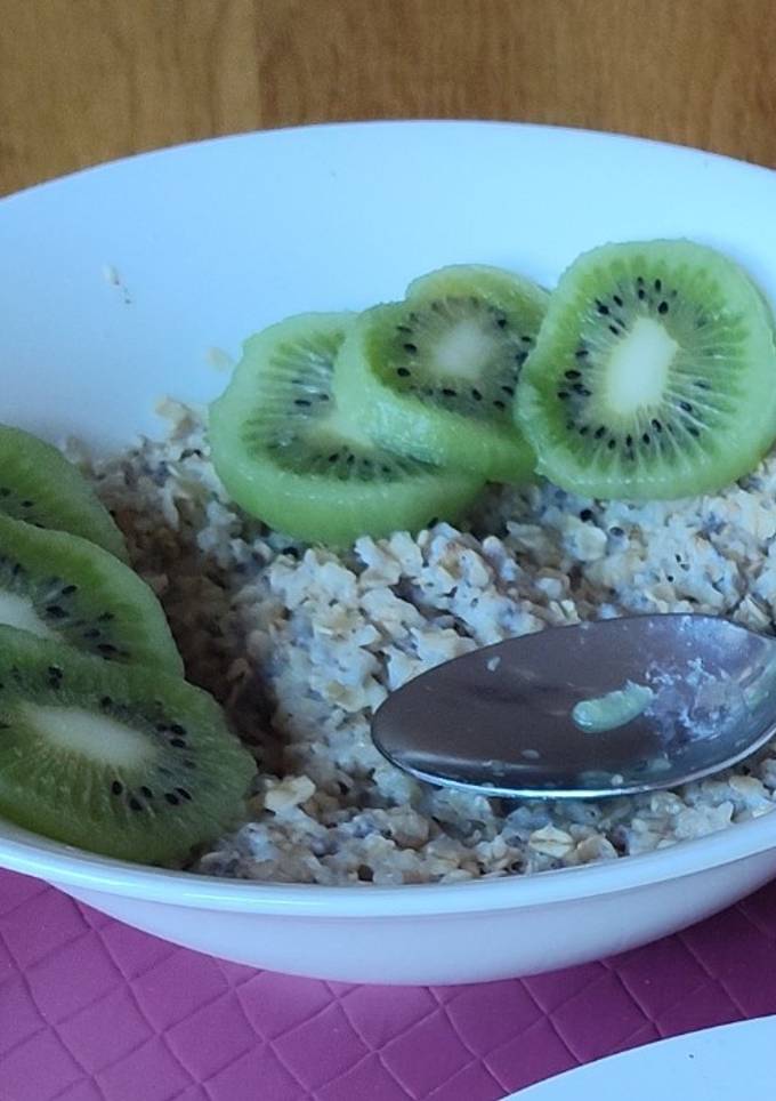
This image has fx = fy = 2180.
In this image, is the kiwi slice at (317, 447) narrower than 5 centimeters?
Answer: yes
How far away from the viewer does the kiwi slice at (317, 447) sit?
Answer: 36.0 centimeters
